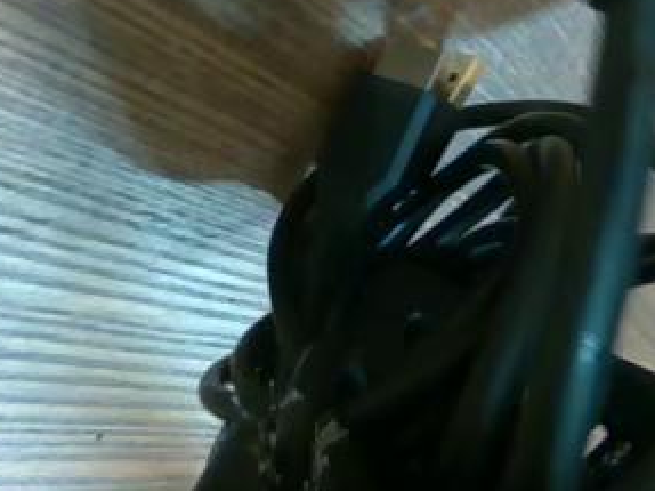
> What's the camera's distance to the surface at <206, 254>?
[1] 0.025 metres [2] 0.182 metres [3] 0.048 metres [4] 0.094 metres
2
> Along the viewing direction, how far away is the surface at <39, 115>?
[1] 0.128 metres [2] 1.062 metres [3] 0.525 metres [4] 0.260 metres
1
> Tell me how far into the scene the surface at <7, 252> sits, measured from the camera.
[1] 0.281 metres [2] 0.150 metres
2
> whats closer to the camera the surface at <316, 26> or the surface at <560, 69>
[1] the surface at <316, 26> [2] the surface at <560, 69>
1
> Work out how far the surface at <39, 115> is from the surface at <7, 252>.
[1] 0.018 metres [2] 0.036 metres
2
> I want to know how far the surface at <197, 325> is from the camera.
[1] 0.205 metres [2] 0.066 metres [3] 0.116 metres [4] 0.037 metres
1
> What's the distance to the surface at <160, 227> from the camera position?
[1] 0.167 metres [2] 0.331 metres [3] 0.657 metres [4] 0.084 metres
1
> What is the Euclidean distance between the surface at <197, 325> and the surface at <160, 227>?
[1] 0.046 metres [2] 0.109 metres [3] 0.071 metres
1
